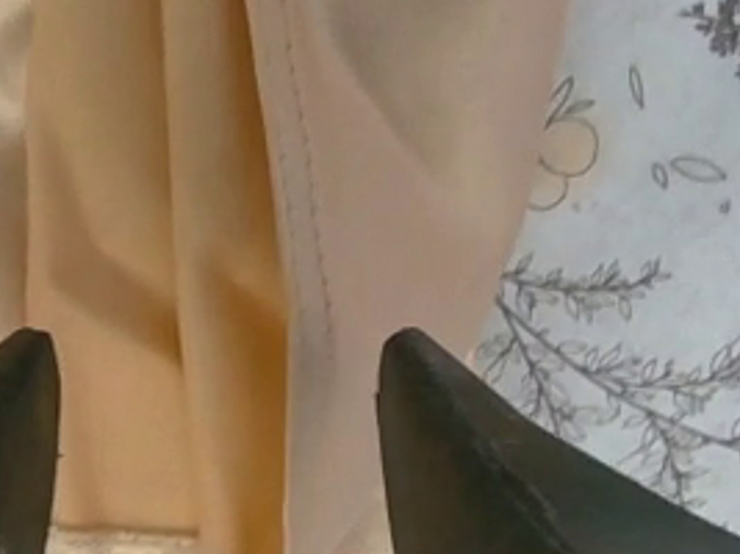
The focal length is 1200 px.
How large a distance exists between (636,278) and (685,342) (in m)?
0.015

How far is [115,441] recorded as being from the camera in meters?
0.175

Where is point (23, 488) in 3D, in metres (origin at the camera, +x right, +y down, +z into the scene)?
(-0.037, 0.023, 0.125)

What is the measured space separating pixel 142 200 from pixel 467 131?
1.85 inches

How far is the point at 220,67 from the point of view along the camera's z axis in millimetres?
157

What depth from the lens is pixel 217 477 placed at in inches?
6.67

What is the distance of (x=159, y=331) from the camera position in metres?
0.171

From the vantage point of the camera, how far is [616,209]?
20.3 cm

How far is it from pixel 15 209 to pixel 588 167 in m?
0.092

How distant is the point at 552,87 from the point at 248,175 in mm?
56

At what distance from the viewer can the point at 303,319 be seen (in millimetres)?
159

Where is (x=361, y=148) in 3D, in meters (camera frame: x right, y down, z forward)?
(-0.002, -0.018, 0.165)

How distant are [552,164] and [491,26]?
36 millimetres

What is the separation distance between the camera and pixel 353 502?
172 millimetres

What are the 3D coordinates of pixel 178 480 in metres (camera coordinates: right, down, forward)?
(-0.028, 0.030, 0.175)

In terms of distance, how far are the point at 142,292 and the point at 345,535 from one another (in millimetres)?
45

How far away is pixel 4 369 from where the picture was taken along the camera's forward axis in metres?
0.125

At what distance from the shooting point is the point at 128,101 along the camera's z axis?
162 millimetres
